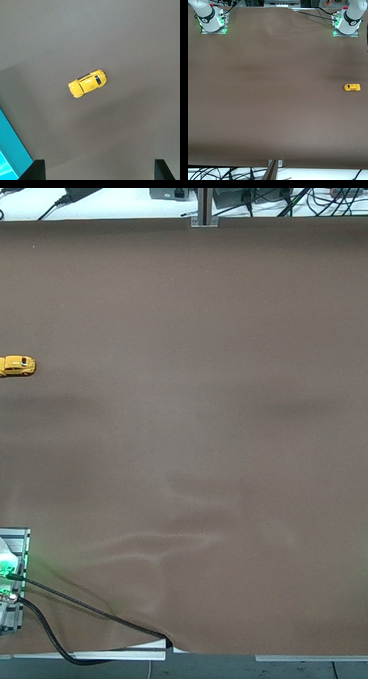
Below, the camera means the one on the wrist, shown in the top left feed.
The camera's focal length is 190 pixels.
How broad is the car near [87, 83]?

44 mm

How big is the car near [87, 83] along its longest side?

106 mm

Give the depth of the car near [87, 83] relative to the camera.

493 mm

